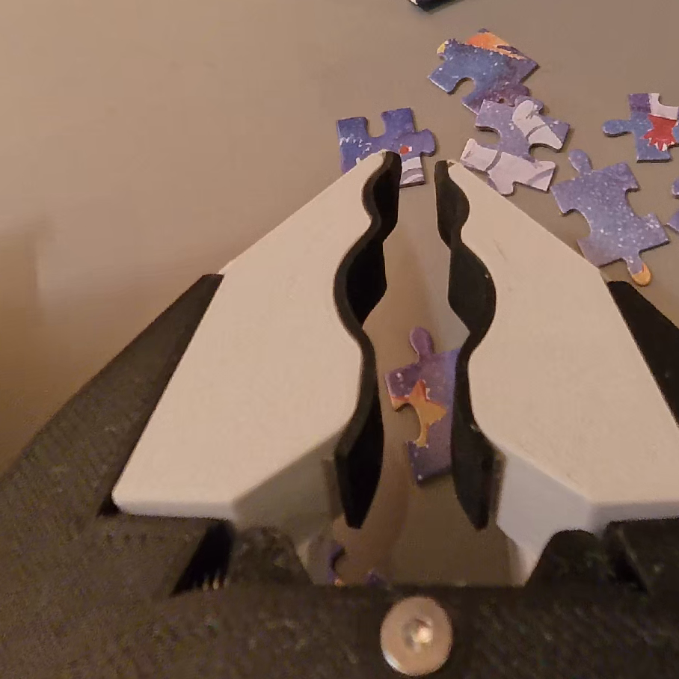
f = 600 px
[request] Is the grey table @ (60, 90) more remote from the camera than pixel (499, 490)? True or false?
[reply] true
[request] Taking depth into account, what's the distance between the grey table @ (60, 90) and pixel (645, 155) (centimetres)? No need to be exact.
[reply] 22 centimetres
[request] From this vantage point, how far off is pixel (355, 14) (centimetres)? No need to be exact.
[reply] 22 centimetres
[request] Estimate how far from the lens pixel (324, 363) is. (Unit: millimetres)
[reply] 84 millimetres
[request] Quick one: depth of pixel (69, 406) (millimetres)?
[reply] 85 millimetres
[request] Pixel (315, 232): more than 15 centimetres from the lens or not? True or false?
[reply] false
